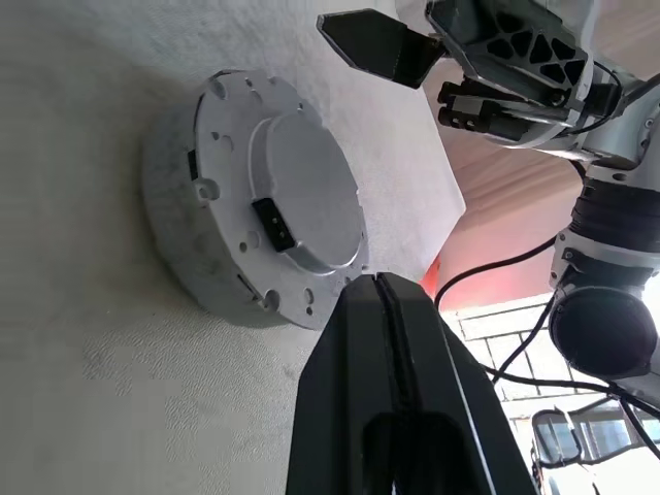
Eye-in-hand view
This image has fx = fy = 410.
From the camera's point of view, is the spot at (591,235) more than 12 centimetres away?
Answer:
Yes
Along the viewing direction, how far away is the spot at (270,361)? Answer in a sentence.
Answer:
Looking through the camera, the spot at (270,361) is about 18.6 centimetres away.
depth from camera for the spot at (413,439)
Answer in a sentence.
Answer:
The spot at (413,439) lies at roughly 5.8 centimetres from the camera.
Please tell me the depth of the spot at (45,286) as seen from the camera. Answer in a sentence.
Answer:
The distance between the lens and the spot at (45,286) is 11.7 centimetres.
